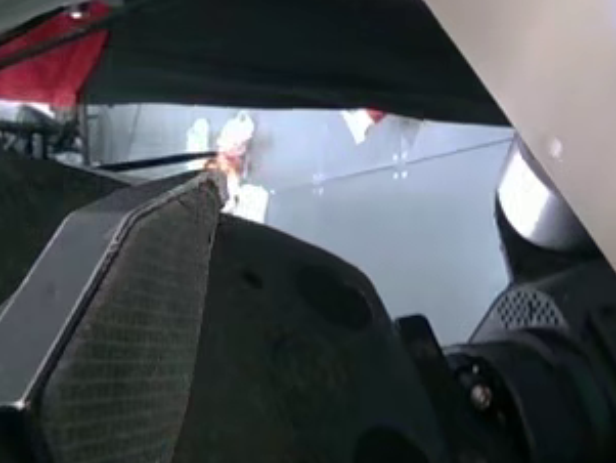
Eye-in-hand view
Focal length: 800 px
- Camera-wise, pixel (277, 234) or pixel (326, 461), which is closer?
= pixel (326, 461)
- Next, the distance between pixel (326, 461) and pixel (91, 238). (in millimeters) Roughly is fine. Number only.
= 158
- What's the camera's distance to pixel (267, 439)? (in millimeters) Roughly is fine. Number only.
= 217
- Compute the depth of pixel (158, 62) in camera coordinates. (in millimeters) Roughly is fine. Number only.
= 927
